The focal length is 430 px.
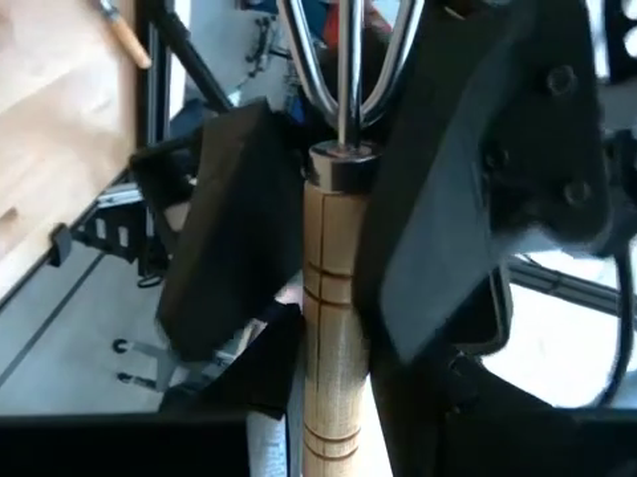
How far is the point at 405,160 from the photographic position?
2.62 inches

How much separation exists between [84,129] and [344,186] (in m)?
0.49

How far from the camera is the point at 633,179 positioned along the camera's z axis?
116 mm

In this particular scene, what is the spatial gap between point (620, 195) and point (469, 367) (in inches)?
3.13

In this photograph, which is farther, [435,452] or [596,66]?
[596,66]

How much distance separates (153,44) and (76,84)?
0.14 meters

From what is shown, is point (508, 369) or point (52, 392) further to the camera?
point (508, 369)

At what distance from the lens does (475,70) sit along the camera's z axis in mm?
74

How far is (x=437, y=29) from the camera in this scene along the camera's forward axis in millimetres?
79

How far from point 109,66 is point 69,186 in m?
0.15

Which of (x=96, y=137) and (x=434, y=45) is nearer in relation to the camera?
(x=434, y=45)

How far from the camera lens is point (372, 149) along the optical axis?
0.268 feet

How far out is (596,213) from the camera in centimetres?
9.6

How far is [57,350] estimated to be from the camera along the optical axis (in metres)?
2.31

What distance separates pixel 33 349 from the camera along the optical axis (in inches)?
80.54

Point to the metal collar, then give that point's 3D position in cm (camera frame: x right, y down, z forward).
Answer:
(339,164), at (0.3, -1.3, 7.7)

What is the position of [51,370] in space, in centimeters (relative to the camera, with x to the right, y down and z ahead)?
(-150.1, 74.1, 229.0)

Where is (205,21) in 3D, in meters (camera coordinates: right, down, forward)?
(-0.797, -1.518, 2.957)

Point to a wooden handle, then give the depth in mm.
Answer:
(336, 305), 86 mm
